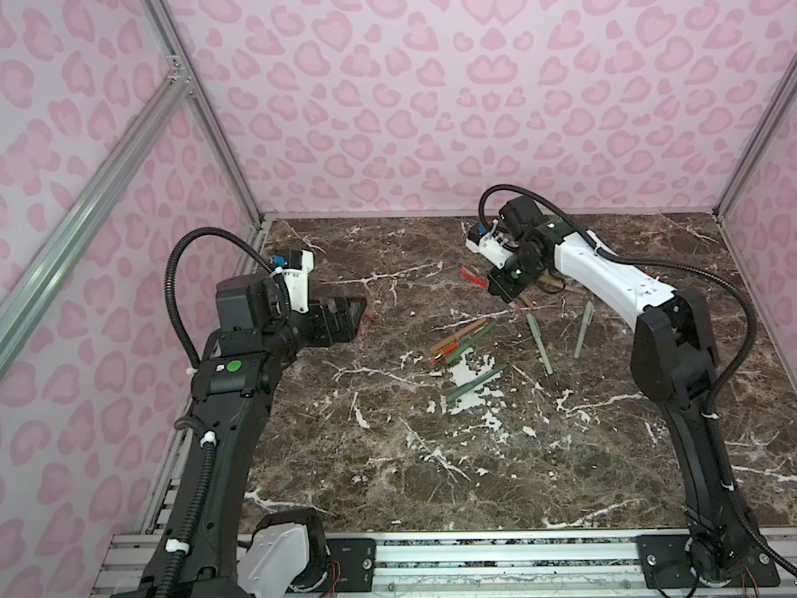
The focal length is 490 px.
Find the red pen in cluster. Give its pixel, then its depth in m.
(438, 358), 0.970 m
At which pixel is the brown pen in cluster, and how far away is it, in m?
(483, 322), 1.026 m
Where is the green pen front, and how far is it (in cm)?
(501, 368), 96.0 cm
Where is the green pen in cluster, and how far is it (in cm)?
(470, 341), 99.5 cm
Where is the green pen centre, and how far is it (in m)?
(532, 321), 1.022 m
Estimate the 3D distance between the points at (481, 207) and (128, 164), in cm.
56.4
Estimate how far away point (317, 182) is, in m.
1.20
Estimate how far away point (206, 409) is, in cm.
50.9
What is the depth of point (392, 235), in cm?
119.7
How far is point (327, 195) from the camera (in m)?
1.23
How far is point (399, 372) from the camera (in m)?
0.96
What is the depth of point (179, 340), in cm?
56.5
